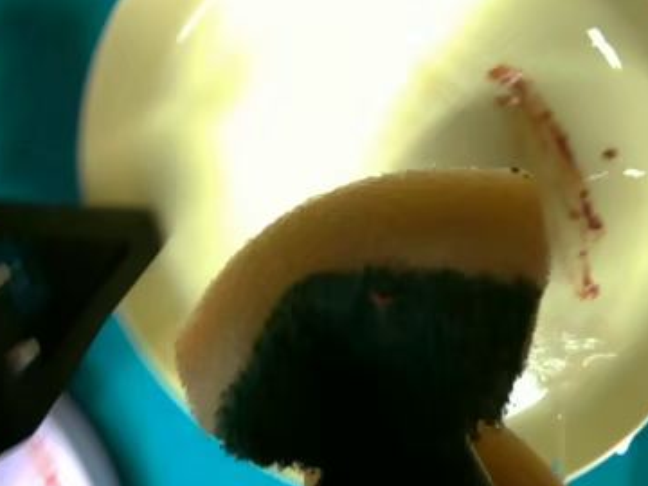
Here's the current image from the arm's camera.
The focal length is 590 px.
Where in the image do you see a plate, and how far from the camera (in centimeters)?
(373, 74), 16.8 cm
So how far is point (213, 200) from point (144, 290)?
roughly 3.9 cm
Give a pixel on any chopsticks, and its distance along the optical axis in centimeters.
not in the image
